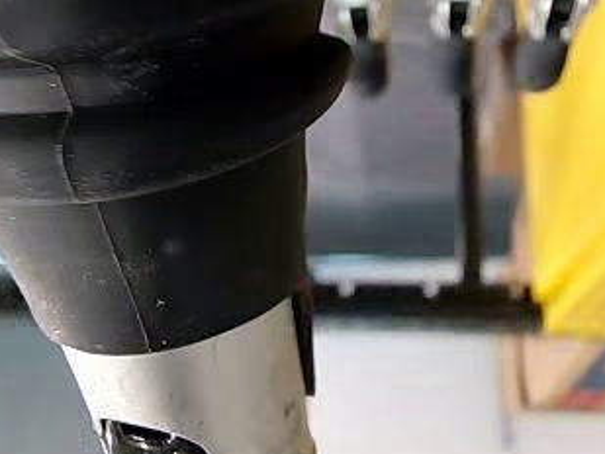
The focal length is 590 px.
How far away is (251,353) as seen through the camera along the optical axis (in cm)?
8.7

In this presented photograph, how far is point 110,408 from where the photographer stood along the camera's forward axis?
9.0 centimetres

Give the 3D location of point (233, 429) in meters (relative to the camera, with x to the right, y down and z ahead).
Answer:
(-0.010, 0.030, 0.091)

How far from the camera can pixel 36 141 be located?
2.52 inches

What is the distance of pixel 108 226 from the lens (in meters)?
0.072

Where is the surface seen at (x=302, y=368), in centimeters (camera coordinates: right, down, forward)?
(0.0, 2.3, 9.9)

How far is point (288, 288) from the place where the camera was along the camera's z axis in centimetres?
8.8

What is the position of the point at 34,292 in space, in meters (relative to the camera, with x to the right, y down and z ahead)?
(-0.034, 0.008, 0.083)

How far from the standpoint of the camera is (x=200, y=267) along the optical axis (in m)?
0.077

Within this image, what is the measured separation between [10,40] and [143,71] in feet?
0.037

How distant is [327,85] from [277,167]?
0.012 metres

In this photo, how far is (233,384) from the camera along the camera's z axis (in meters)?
0.088

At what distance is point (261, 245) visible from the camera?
8.0 cm

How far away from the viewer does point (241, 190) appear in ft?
0.243
